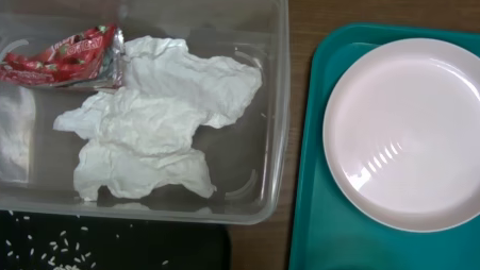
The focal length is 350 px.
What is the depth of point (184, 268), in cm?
34.7
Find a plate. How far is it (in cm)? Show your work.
Position in the image: (421, 119)
Edge pixels: (420, 38), (420, 231)
Apparent size = 231 - 38 = 193 px
Physical size ≈ 18.6 cm
Distance = focal length · physical size / apparent size = 350 · 18.6 / 193 = 33.7 cm
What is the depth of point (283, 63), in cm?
25.0
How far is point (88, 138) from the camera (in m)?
0.336
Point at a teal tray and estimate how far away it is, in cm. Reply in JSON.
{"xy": [466, 262], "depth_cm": 34.6}
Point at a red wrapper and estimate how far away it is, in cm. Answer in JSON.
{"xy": [77, 65], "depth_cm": 31.8}
